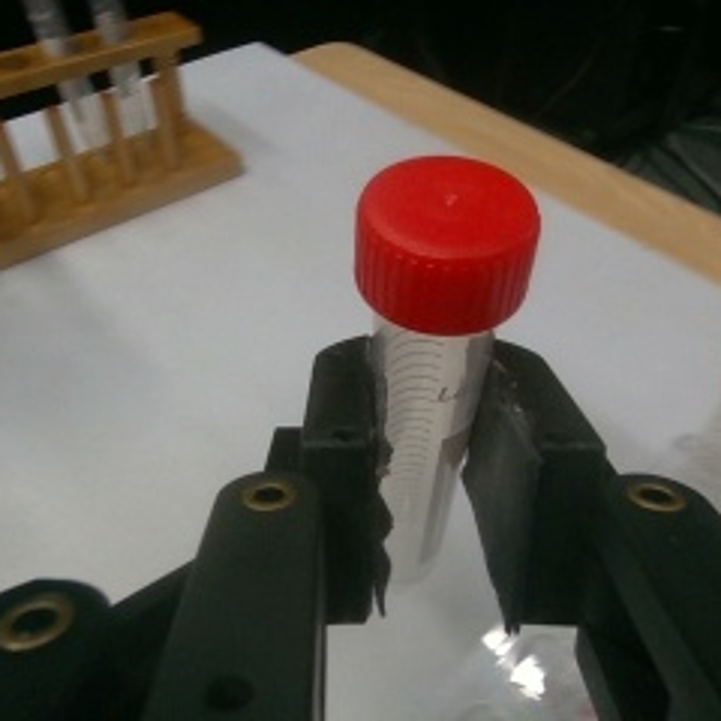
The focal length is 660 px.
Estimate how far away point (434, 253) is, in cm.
5.7
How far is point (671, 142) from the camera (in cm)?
169.4
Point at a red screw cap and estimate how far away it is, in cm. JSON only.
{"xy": [446, 211], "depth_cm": 6.1}
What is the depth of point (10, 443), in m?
0.28
